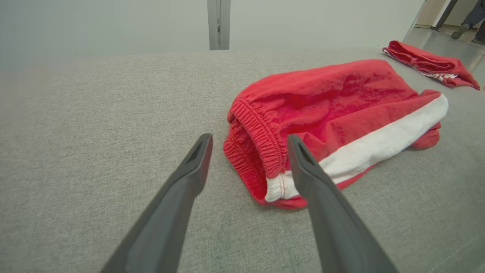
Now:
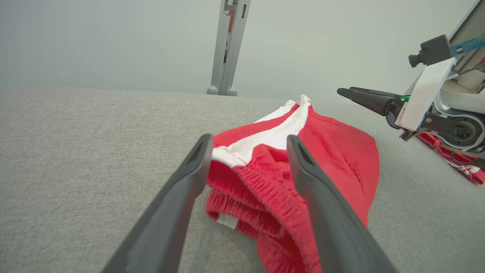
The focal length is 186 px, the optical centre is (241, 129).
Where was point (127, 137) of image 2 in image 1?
[144, 70]
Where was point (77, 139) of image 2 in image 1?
[111, 74]
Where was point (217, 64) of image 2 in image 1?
[212, 34]
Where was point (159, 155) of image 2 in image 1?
[168, 76]
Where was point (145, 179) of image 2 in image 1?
[160, 87]
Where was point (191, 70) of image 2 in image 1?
[190, 43]
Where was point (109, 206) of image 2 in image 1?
[138, 99]
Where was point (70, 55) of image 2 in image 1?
[89, 44]
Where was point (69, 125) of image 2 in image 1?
[104, 69]
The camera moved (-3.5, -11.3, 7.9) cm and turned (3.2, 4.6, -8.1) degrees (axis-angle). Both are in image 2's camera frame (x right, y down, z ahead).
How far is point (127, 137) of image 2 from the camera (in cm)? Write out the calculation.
Same point in image 1: (144, 70)
Lens distortion: small
With the camera's turn undone = (144, 70) rotated by (-3.2, -4.6, 8.1) degrees = (135, 64)
Disparity in y = 64 − 137 = -73 px
Pixels from centre = 64 − 129 = -65 px
Depth = (focal length × move down − pixels from centre × move ahead) / disparity = (186 × (-11.3) − (-65) × 7.9) / (-73) = (-2101.8 − (-513.5)) / (-73) = -1588.3 / (-73) = 21.8 cm
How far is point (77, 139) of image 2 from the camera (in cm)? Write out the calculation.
Same point in image 1: (111, 74)
Lens distortion: too large to triangulate
Estimated depth ≈ 19.8 cm
